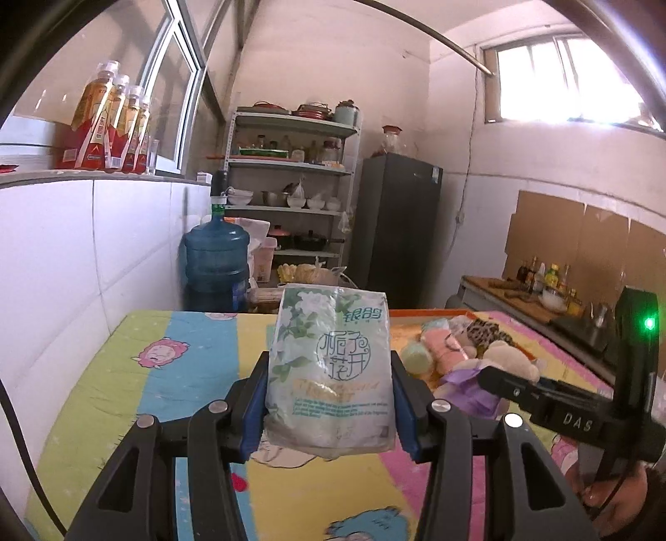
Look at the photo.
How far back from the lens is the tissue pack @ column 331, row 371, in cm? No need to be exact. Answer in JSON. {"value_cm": 10}
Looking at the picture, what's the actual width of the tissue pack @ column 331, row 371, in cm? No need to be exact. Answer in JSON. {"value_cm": 5}
